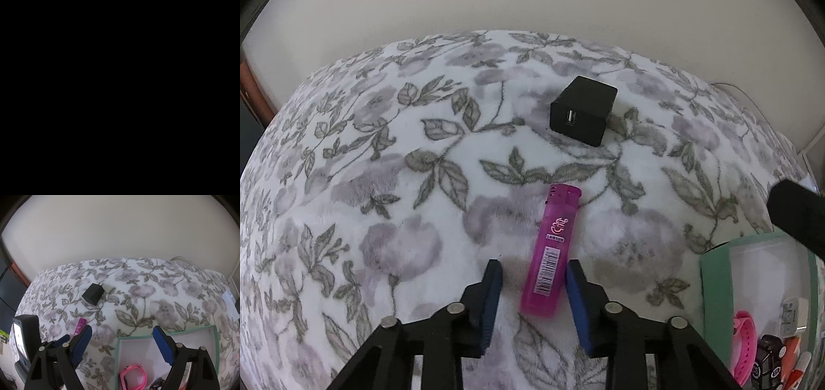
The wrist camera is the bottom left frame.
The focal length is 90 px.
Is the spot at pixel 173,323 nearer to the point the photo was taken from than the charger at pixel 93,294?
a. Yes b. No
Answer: a.
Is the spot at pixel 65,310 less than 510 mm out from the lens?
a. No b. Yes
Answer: b.
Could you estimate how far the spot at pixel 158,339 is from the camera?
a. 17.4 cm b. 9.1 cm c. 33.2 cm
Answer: b.
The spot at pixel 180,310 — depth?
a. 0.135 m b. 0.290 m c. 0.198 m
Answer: c.
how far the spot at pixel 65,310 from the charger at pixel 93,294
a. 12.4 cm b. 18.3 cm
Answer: a.
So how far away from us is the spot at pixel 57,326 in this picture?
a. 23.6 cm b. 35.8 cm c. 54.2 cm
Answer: a.
